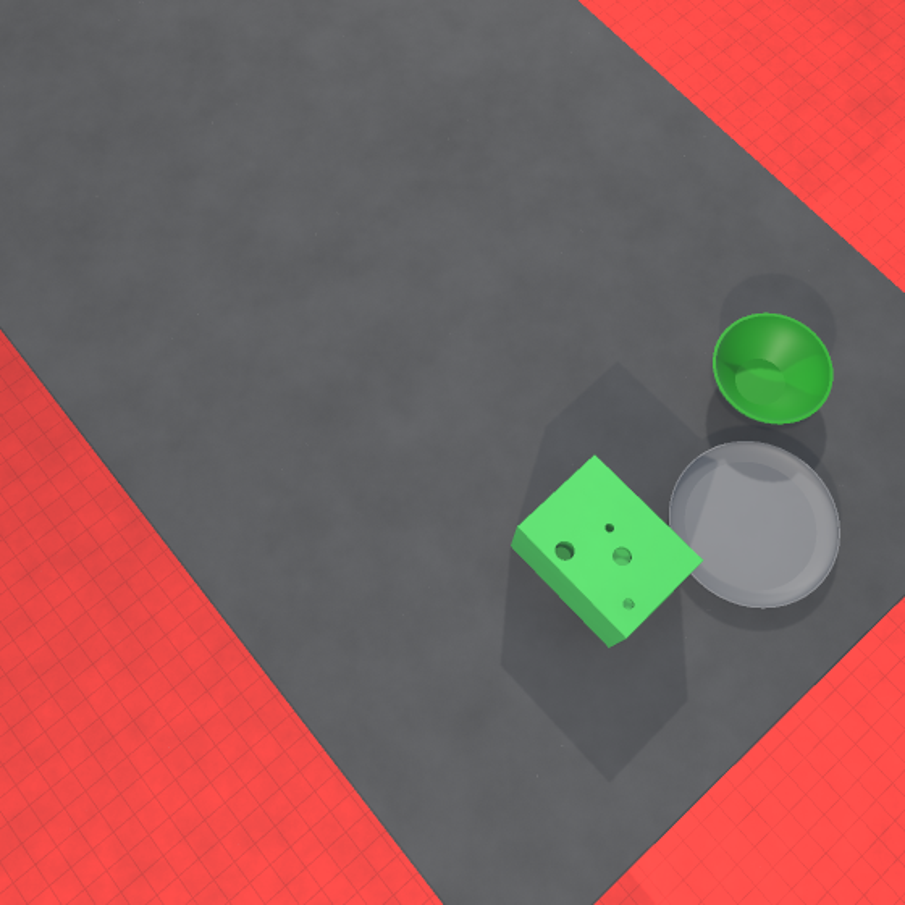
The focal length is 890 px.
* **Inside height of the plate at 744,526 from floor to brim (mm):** 9
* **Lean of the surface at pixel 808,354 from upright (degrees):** 37
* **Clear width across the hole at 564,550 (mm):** 14
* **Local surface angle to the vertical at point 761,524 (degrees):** 90
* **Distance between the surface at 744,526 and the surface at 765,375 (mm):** 134
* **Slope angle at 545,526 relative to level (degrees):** 0
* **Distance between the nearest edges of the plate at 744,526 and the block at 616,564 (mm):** 5
